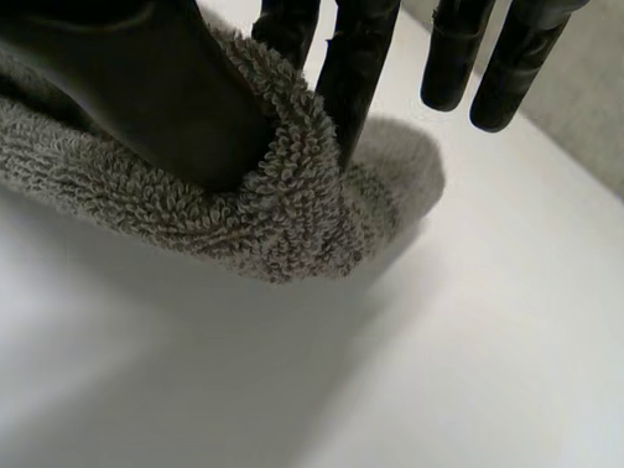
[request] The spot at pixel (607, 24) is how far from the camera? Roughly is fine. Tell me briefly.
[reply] In this image, the depth of the spot at pixel (607, 24) is roughly 56 centimetres.
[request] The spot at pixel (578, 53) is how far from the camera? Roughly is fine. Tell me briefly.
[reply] In this image, the depth of the spot at pixel (578, 53) is roughly 58 centimetres.
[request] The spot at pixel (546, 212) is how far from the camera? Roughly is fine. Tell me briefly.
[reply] In this image, the depth of the spot at pixel (546, 212) is roughly 49 centimetres.
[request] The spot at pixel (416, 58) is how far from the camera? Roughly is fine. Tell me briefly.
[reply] In this image, the depth of the spot at pixel (416, 58) is roughly 59 centimetres.
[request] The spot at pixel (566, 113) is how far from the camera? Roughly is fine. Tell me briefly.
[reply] In this image, the depth of the spot at pixel (566, 113) is roughly 61 centimetres.
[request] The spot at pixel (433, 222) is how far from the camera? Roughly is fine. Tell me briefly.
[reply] In this image, the depth of the spot at pixel (433, 222) is roughly 39 centimetres.
